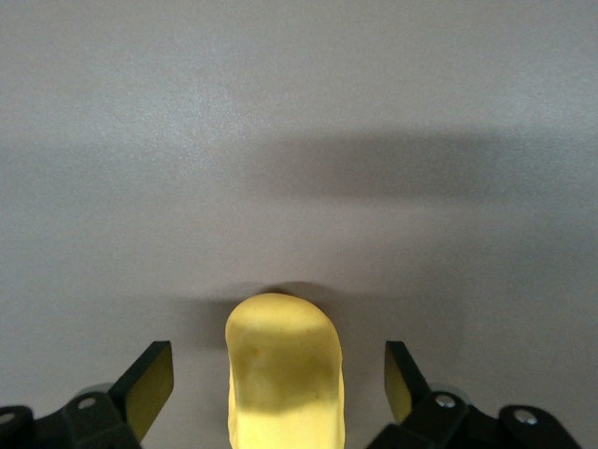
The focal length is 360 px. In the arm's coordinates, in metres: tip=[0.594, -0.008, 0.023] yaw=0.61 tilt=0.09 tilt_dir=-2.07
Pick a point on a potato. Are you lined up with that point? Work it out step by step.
Potato: pixel (285, 374)
Spot straight below the gripper: (279, 365)
Gap right in the picture ≈ 0.005 m
Gap up in the picture ≈ 0.003 m
Picture right, in the arm's axes = (cos(yaw), sin(yaw)) = (cos(0.61), sin(0.61)) = (0.820, 0.573)
Picture up, in the arm's axes = (-sin(yaw), cos(yaw)) = (-0.573, 0.820)
Move = gap right × picture right + gap up × picture up = 0.005 × (0.820, 0.573) + 0.003 × (-0.573, 0.820) = (0.002, 0.005) m
Goal = tip + move = (0.594, -0.008) + (0.002, 0.005) = (0.596, -0.003) m
Length of the move = √(0.002² + 0.005²) = 0.005 m
Lined up (within 0.02 m)? 0.005 < 0.02, so yes
